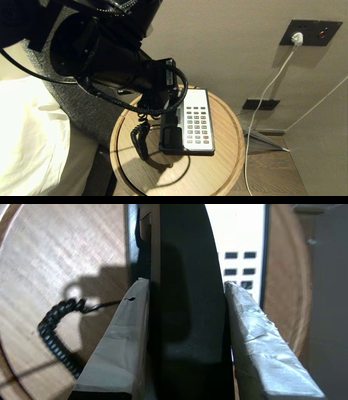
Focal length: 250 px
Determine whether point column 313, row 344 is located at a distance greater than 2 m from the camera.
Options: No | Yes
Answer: No
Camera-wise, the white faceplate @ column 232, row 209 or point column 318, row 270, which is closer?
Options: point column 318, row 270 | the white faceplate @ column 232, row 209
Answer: the white faceplate @ column 232, row 209
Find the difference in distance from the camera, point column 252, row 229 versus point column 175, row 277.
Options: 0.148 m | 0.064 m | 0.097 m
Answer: 0.148 m
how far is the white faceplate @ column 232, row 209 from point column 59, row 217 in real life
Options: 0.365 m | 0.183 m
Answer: 0.183 m
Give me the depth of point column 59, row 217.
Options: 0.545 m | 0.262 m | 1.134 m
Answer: 0.262 m
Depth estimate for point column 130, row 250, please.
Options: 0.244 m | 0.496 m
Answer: 0.244 m
